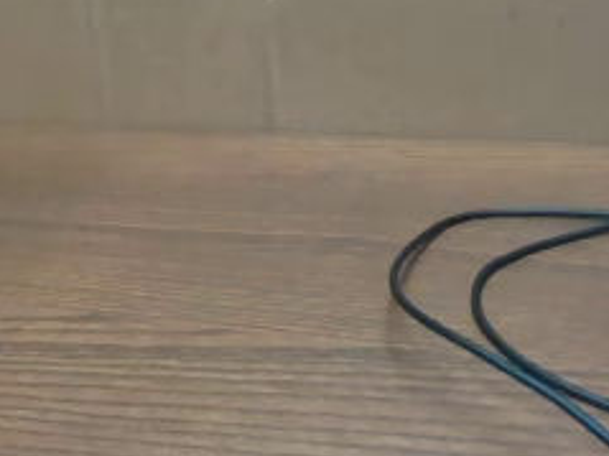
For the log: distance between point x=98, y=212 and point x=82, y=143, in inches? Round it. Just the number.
5

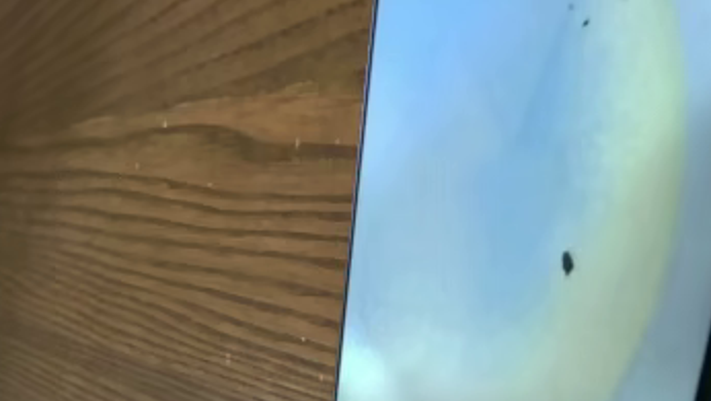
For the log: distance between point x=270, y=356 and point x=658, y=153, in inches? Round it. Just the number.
4

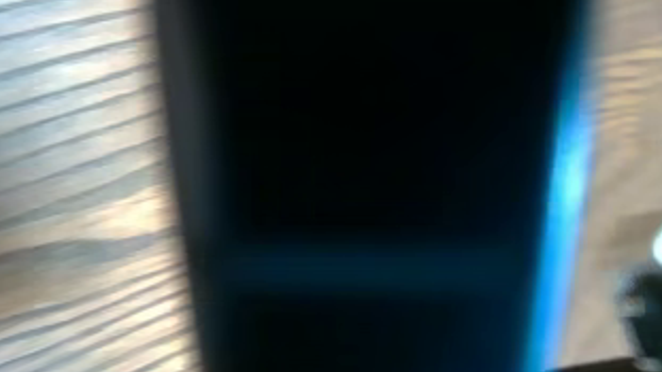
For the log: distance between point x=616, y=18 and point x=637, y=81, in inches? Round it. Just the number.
2

